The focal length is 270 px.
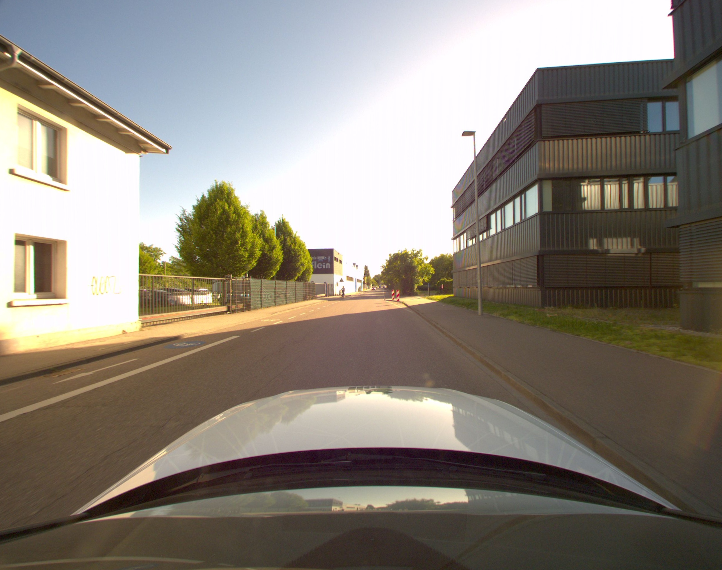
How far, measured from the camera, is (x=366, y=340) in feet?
25.5

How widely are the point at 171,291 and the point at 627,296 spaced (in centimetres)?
2034

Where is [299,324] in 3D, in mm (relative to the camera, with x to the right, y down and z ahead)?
(-2874, 1730, 11581)

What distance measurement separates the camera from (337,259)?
51.8 m

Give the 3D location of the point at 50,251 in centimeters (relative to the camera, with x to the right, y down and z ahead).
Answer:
(-849, -86, 727)

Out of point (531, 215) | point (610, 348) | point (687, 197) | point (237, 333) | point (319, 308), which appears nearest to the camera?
point (610, 348)

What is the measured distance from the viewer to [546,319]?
9.43m

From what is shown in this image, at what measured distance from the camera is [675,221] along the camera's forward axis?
664 cm

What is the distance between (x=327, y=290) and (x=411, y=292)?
14543 millimetres

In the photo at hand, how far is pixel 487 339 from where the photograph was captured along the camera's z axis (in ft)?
23.5

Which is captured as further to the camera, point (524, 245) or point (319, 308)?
point (319, 308)

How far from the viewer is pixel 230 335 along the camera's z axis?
923 centimetres

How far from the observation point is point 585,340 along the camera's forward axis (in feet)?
21.7

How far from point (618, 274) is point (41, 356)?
788 inches

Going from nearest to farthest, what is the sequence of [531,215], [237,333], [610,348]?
[610,348] < [237,333] < [531,215]

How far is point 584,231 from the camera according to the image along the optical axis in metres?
12.6

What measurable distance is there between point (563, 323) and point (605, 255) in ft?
22.1

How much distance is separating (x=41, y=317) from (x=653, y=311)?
781 inches

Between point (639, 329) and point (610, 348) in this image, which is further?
point (639, 329)

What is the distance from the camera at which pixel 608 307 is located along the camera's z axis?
39.1ft

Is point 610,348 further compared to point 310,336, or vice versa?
point 310,336

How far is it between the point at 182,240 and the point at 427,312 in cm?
1477

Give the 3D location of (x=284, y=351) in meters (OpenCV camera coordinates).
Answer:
(-2.01, 1.65, 6.63)
